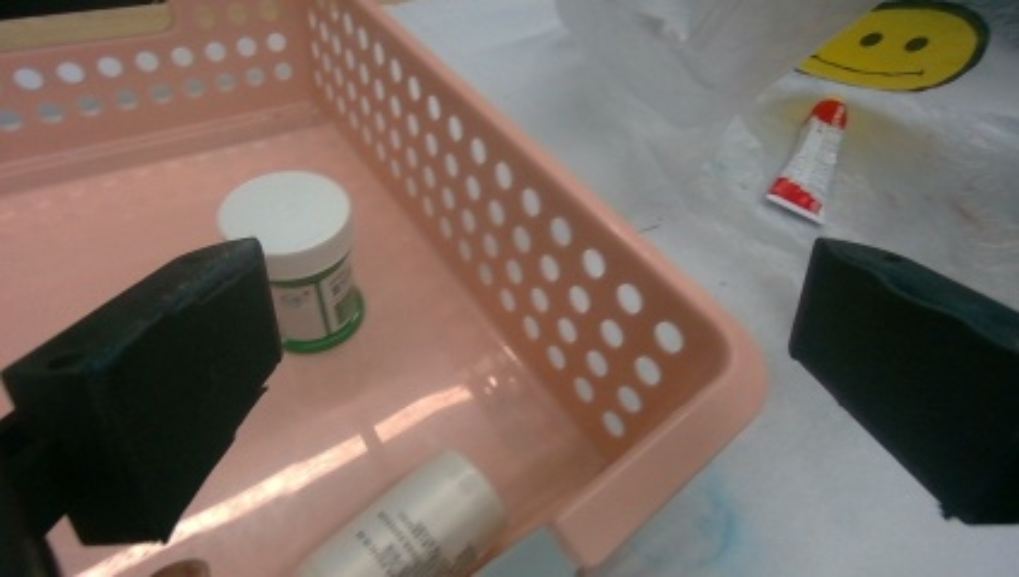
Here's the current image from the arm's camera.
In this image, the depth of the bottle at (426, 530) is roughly 5.2 inches.
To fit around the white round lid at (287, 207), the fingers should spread 1.6 inches.
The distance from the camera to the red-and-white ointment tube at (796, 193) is 11.4 inches.
